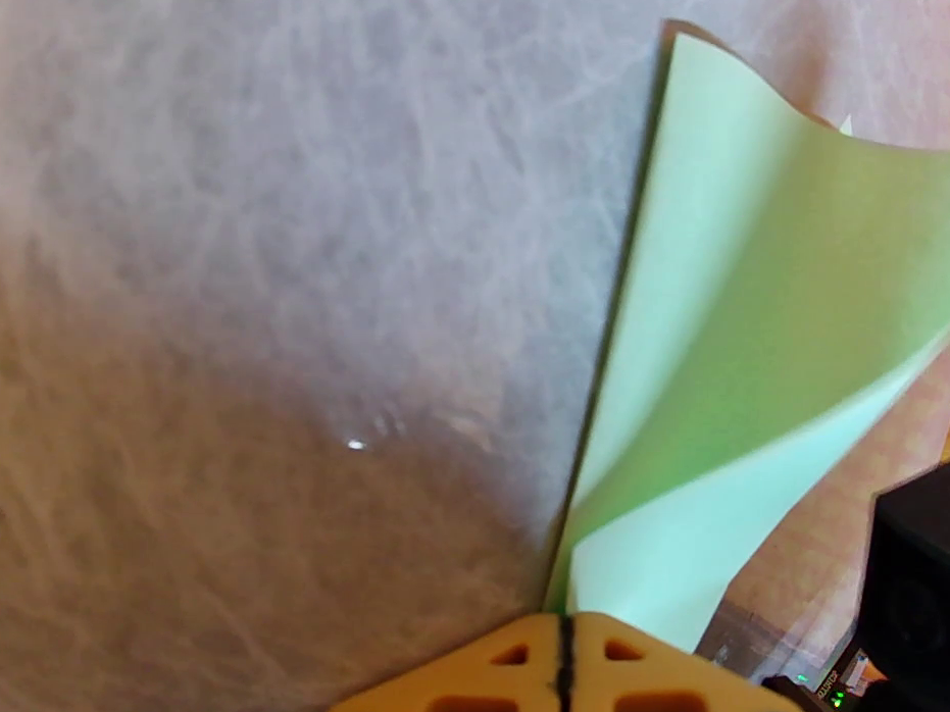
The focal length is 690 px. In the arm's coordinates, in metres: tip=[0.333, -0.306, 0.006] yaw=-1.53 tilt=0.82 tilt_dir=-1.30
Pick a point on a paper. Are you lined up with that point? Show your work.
Paper: at (804, 262)
Where the gripper would land if lowered vertically: (504, 604)
Error right in the image ≈ 0.045 m
Error up in the image ≈ 0.045 m
Image right, in the arm's axes = (cos(yaw), sin(yaw)) = (cos(-1.53), sin(-1.53)) = (0.041, -0.999)
Image up, in the arm's axes = (-sin(yaw), cos(yaw)) = (0.999, 0.041)
Move = error right × image right + error up × image up = 0.045 × (0.041, -0.999) + 0.045 × (0.999, 0.041) = (0.047, -0.043) m
Goal = tip + move = (0.333, -0.306) + (0.047, -0.043) = (0.380, -0.349) m
Distance to move = √(0.047² + (-0.043)²) = 0.064 m
Lined up (within 0.02 m)? 0.064 ≥ 0.02, so no
